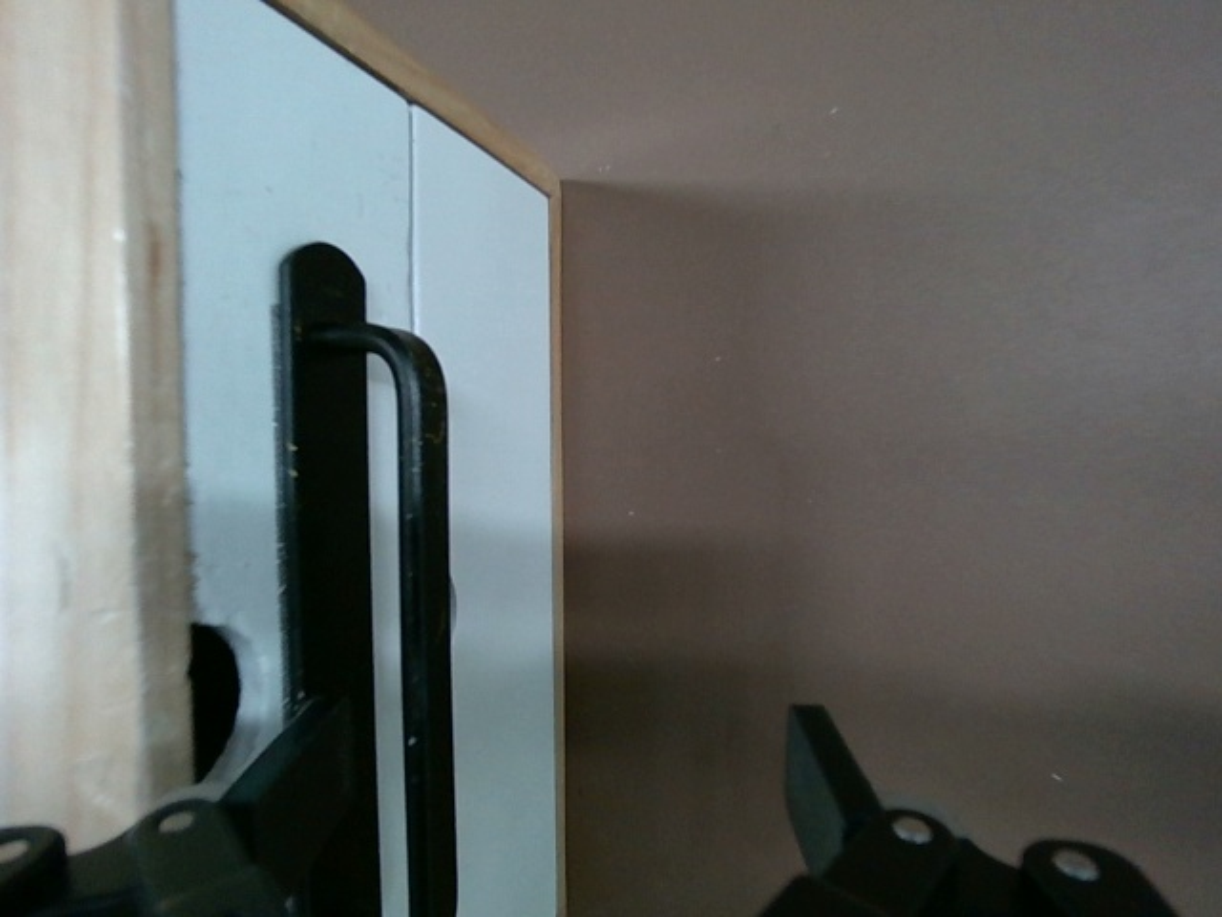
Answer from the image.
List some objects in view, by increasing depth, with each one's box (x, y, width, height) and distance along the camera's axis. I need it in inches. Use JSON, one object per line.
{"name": "light wooden post", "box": [0, 0, 189, 848], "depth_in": 5.6}
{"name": "black door handle", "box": [279, 243, 177, 674], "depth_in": 7.0}
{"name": "white cabinet door", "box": [412, 109, 146, 808], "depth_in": 10.7}

